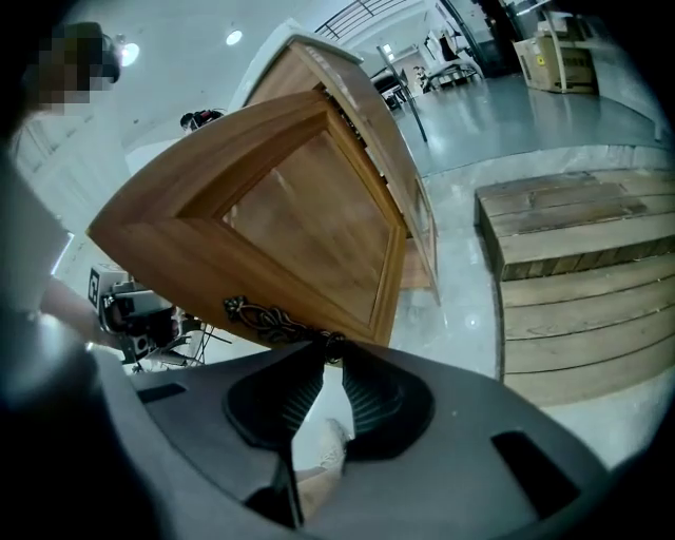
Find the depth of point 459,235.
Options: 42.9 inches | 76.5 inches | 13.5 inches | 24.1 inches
24.1 inches
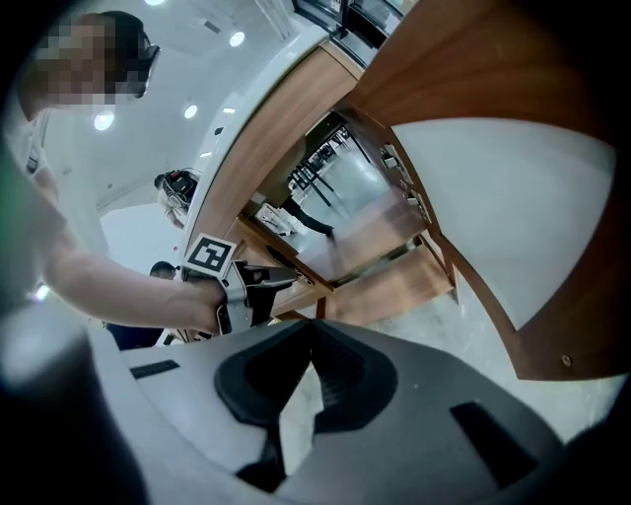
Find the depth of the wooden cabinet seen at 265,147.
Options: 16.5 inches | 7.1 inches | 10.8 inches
7.1 inches
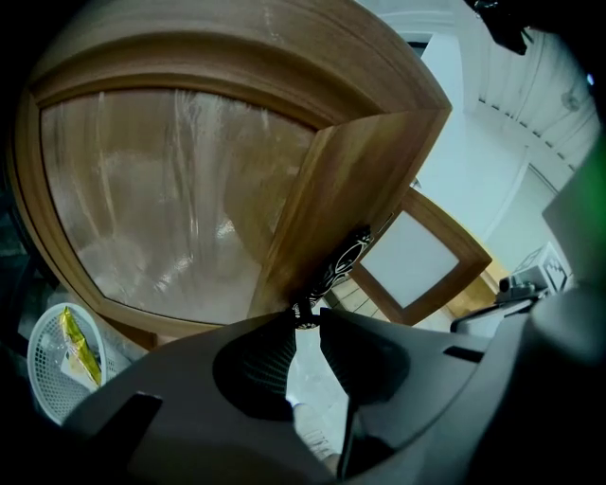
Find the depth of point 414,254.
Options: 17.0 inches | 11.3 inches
11.3 inches
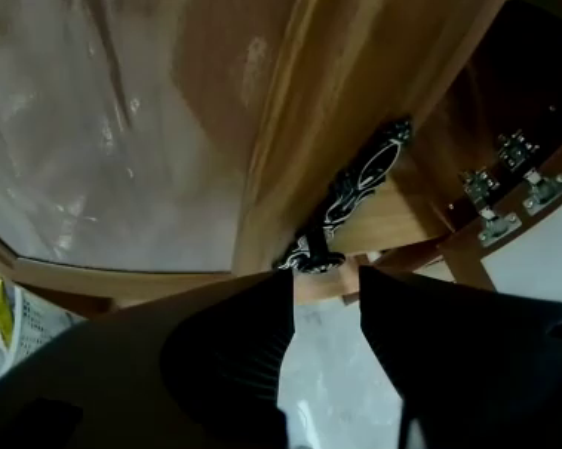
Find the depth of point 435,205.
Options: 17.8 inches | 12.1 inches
12.1 inches
